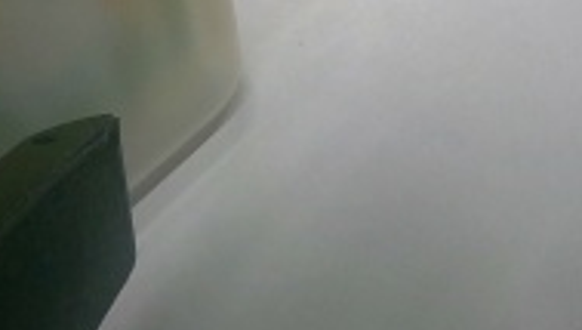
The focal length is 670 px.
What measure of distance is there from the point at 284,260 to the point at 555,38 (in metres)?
0.099

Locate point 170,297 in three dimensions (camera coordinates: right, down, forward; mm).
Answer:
(-26, 29, 150)

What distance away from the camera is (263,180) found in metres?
0.167

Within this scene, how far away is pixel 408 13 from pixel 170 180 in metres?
0.085

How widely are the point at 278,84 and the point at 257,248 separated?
0.053m

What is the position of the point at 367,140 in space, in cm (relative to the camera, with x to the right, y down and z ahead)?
(2.0, -0.6, 16.9)

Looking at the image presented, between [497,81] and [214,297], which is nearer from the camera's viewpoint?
[214,297]

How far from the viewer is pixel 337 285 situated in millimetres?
145

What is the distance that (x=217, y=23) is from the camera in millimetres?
160

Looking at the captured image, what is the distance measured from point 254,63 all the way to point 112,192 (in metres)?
0.102

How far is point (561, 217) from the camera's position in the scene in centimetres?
14.5

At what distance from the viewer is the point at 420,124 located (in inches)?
6.68

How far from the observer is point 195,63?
0.530 feet

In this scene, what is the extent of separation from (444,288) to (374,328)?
17 millimetres

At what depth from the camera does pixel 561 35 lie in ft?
0.596

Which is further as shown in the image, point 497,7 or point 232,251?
point 497,7

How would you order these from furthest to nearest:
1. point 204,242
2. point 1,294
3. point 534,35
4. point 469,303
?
point 534,35, point 204,242, point 469,303, point 1,294

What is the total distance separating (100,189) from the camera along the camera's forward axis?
3.79 inches

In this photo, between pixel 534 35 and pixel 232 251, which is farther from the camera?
pixel 534 35

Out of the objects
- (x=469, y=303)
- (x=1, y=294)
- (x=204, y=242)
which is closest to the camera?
(x=1, y=294)

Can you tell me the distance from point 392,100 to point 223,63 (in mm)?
45

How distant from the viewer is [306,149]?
171 millimetres

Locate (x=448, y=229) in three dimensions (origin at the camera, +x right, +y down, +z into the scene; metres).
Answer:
(0.036, 0.015, 0.149)
